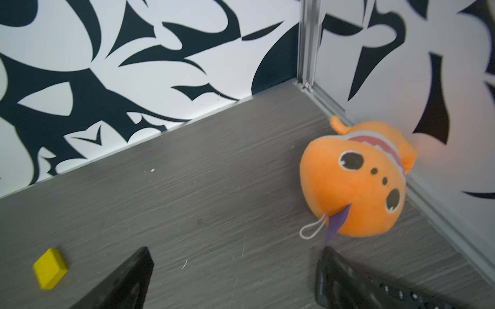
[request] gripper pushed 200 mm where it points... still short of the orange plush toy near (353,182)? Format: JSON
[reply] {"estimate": false}
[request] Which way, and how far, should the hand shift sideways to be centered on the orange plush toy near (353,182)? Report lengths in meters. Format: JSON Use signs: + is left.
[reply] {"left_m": -0.116}
